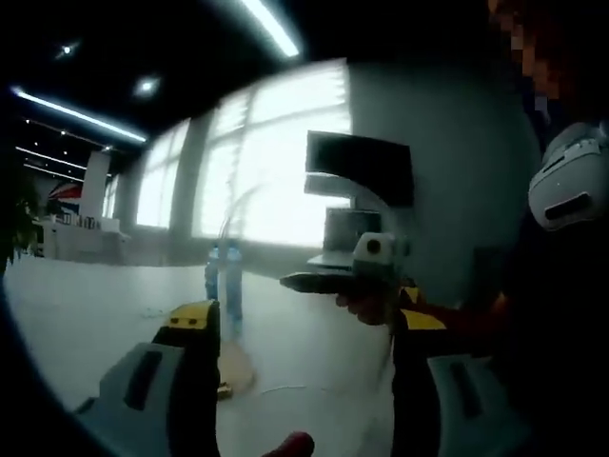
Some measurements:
camera to the surface at [234, 163] distance pls
Approx. 1.99 m.
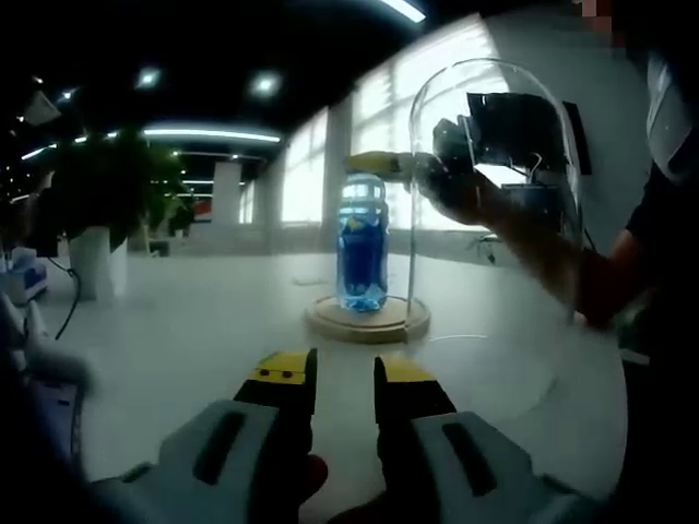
camera to the surface at [460, 319] distance pls
Approx. 0.32 m.
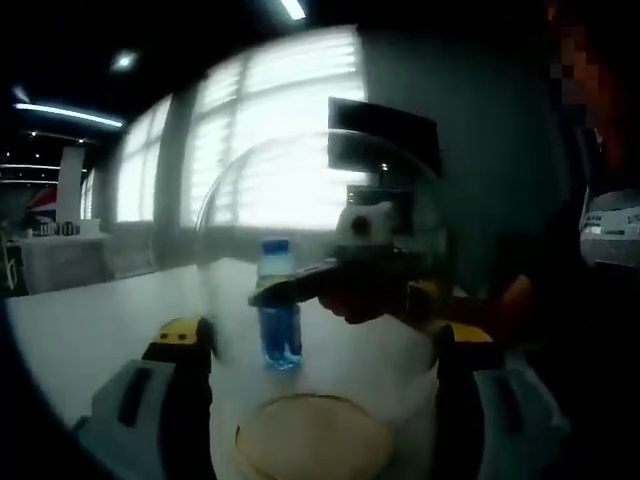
camera to the surface at [331, 68] distance pls
Approx. 1.35 m.
